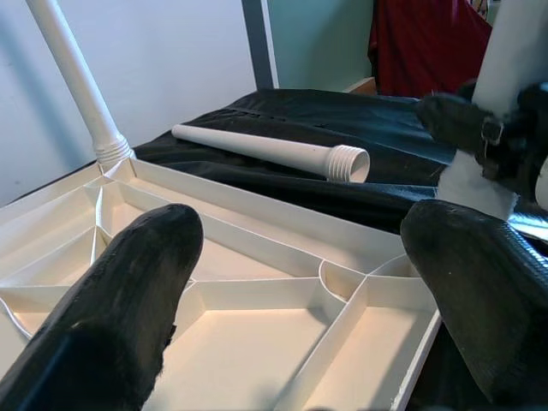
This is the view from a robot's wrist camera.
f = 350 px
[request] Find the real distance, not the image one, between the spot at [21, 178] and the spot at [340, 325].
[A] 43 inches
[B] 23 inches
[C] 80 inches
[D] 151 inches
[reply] [B]
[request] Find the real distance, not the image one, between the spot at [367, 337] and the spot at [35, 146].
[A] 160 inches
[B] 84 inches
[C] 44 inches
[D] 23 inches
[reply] [D]
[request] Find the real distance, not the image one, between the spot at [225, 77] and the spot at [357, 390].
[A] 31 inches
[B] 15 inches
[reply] [A]
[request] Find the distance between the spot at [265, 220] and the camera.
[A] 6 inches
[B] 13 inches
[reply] [B]
